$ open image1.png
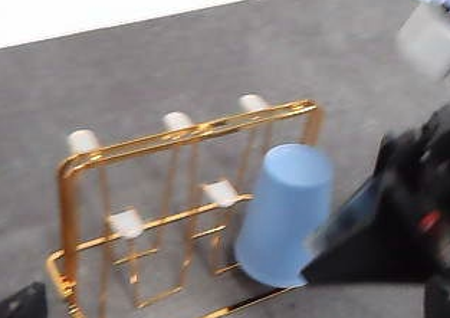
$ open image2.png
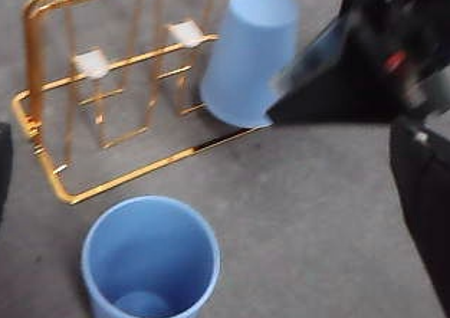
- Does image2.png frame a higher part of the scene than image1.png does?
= no
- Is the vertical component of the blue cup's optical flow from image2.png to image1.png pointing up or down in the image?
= down
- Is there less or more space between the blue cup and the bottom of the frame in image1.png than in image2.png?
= less
